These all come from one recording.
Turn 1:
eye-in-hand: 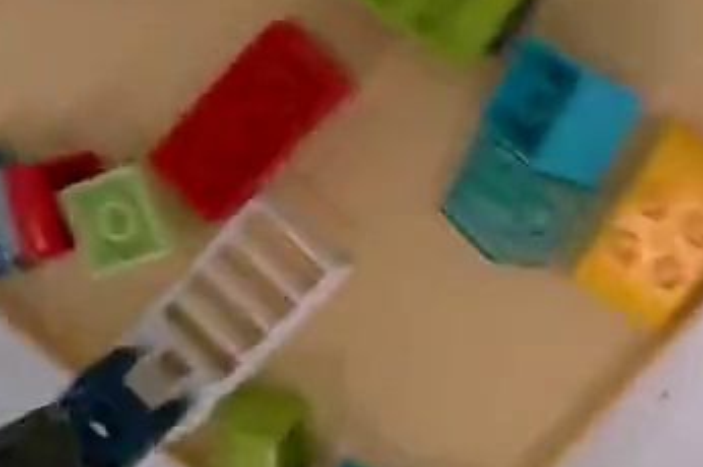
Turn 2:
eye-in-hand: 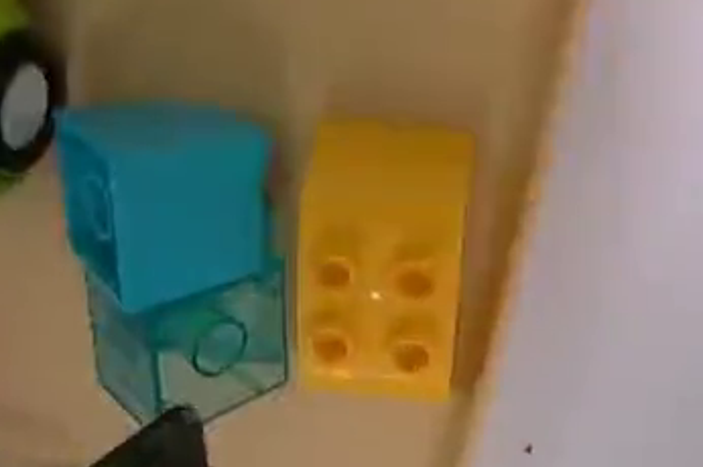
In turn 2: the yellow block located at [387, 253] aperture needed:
3.2 centimeters.
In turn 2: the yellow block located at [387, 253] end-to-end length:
5.7 centimeters.
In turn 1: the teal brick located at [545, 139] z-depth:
23.0 centimeters.
